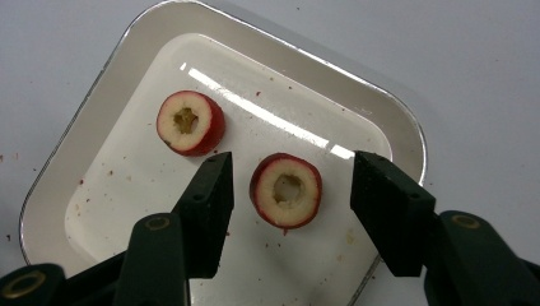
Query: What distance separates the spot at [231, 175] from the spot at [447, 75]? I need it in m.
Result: 0.105 m or so.
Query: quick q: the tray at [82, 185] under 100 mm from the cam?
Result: nope
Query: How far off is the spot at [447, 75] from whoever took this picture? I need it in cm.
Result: I'd say 12.3 cm.
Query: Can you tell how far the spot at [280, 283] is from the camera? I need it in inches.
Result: 4.8 in from the camera.
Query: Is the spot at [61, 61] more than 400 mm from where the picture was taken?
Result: nope
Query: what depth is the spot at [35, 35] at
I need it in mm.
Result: It's about 171 mm away.
